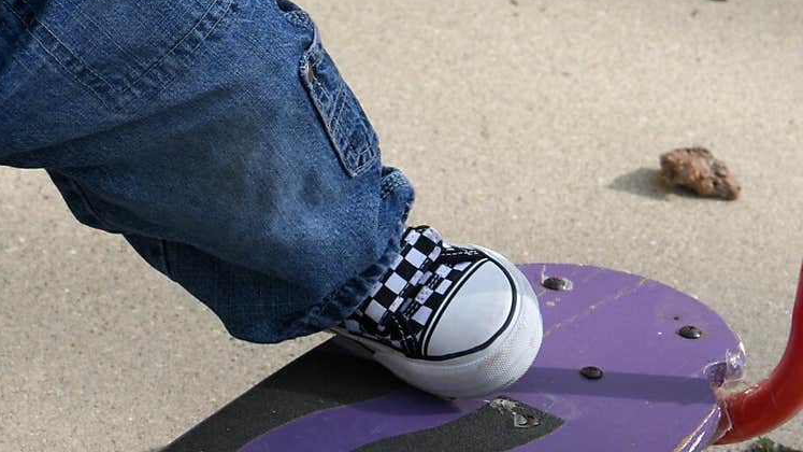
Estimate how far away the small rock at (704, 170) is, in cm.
307.6
